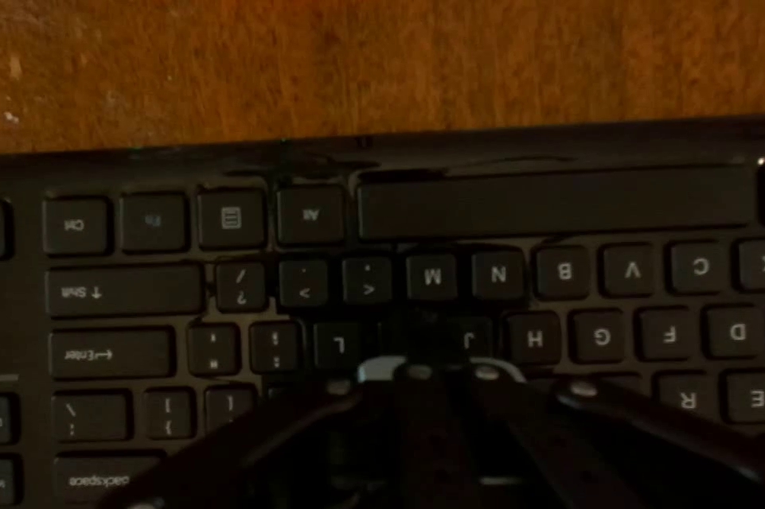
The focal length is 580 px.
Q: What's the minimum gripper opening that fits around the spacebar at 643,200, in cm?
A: About 1.7 centimeters across.
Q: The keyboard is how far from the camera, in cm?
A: Roughly 17.7 centimeters from the viewpoint.
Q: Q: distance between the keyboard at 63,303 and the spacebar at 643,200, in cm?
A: Somewhere around 17.3 centimeters.
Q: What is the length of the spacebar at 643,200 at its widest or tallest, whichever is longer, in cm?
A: Around 11.2 centimeters, longest side.
